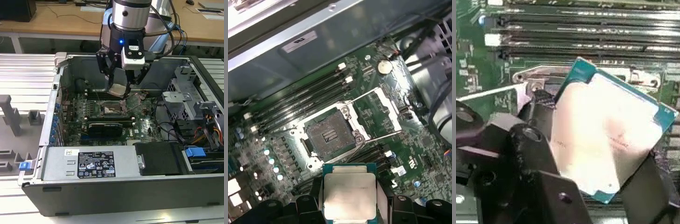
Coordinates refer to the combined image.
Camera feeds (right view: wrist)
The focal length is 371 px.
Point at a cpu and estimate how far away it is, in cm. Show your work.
Position in the image: (604, 137)
Opposite edges: (554, 108), (643, 159)
Apparent size = sqrt((643 - 554)^2 + (159 - 108)^2) = 103 px
Real size: about 4.2 cm
Depth = focal length * real size / apparent size = 371 * 4.2 / 103 = 15.1 cm
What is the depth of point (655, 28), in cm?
23.9
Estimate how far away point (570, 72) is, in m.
0.13
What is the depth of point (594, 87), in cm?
13.3
